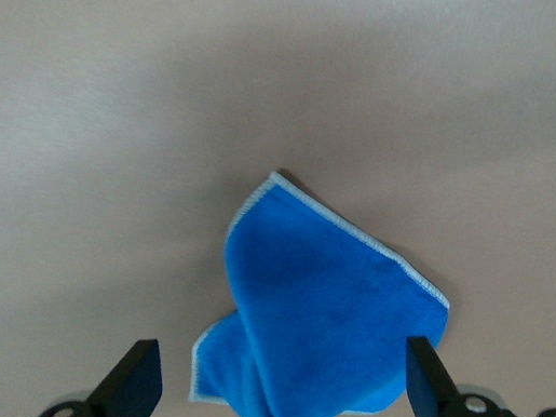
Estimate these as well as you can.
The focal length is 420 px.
* **hand lateral shift for the cloth at x=321, y=309:** 0.7in to the right.
